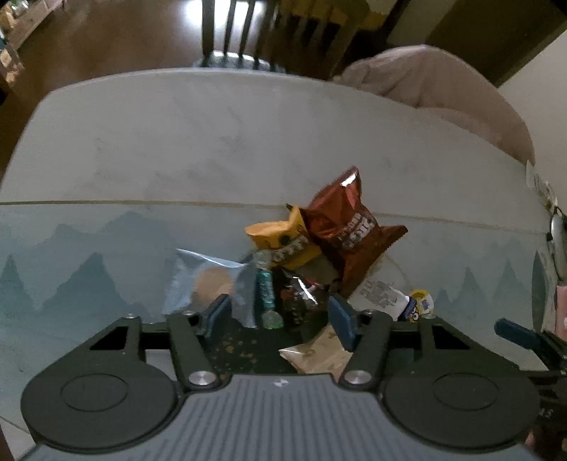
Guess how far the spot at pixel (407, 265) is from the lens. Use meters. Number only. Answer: 0.278
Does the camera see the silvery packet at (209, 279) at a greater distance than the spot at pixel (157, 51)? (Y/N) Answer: N
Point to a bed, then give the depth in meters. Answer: Not in view
